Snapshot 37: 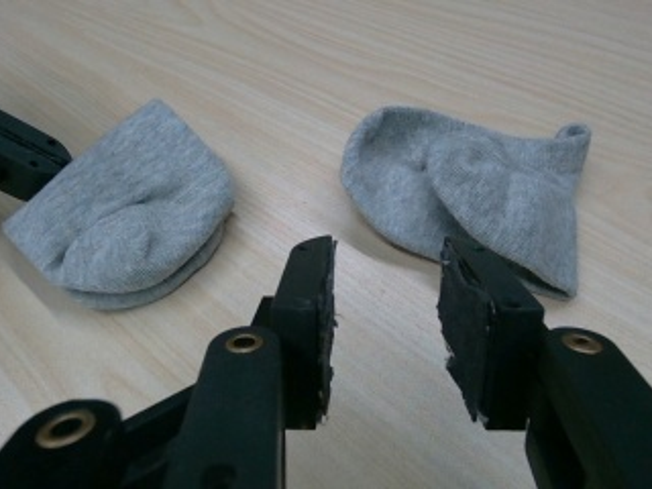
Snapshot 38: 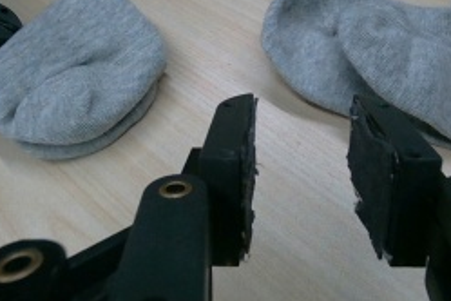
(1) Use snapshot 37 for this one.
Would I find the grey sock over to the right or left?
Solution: left
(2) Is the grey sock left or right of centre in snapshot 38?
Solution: left
